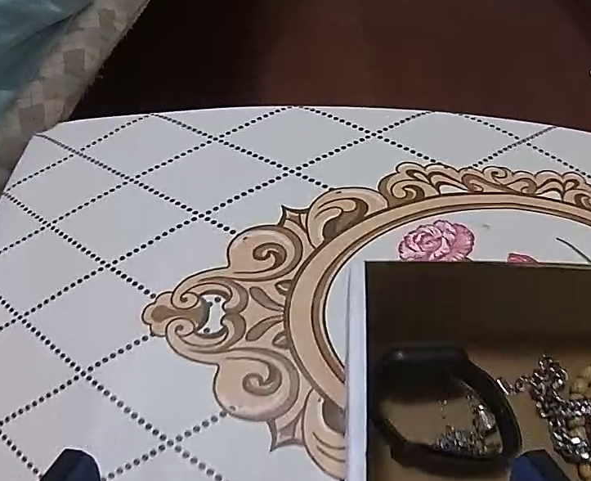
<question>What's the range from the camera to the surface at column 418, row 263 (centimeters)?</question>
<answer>approx. 19 centimeters</answer>
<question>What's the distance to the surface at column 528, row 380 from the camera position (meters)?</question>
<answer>approx. 0.22 meters</answer>
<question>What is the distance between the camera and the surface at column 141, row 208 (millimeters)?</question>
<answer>approx. 306 millimeters</answer>
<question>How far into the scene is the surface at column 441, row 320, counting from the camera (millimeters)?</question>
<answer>approx. 217 millimeters</answer>
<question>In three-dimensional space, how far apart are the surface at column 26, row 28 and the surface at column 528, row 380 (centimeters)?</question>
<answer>approx. 46 centimeters</answer>
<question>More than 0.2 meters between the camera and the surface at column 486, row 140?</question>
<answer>yes</answer>
